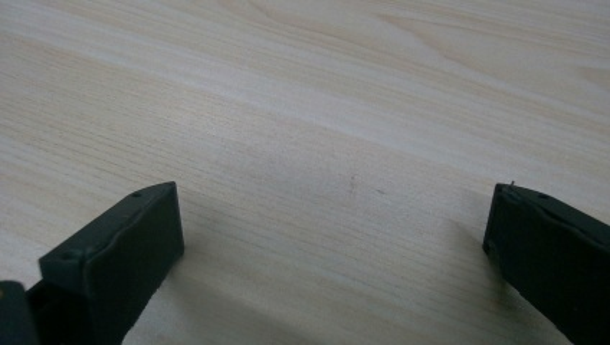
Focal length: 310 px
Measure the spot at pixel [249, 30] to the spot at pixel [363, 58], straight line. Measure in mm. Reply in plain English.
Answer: Measured in 3D, the distance from the spot at pixel [249, 30] to the spot at pixel [363, 58] is 53 mm.
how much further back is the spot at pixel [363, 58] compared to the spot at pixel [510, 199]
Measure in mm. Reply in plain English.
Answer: Along the viewing axis, the spot at pixel [363, 58] lies beyond the spot at pixel [510, 199] by 59 mm.
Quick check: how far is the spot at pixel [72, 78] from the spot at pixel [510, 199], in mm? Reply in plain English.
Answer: From the spot at pixel [72, 78] to the spot at pixel [510, 199] it is 164 mm.
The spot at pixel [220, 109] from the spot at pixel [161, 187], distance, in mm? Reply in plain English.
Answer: A string stretched from the spot at pixel [220, 109] to the spot at pixel [161, 187] would measure 53 mm.
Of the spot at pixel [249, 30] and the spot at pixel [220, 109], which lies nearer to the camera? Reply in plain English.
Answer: Of the spot at pixel [249, 30] and the spot at pixel [220, 109], the camera is closer to the spot at pixel [220, 109].
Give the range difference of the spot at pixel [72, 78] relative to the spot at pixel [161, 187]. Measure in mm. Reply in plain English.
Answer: In this image, the spot at pixel [72, 78] is behind the spot at pixel [161, 187] by roughly 53 mm.
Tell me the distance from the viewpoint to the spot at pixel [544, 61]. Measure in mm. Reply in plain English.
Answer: The spot at pixel [544, 61] appears at a camera distance of 134 mm.
